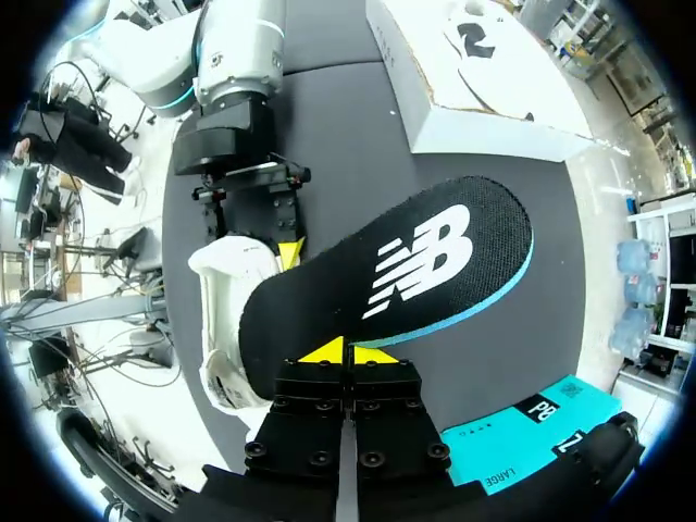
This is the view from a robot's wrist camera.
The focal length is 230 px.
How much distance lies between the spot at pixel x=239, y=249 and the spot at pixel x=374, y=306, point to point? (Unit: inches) 5.2 in
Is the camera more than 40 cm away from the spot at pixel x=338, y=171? no
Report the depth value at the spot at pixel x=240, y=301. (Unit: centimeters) 21.6 cm
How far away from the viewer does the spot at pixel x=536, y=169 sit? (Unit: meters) 0.252 m
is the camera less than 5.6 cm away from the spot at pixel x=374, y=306 no
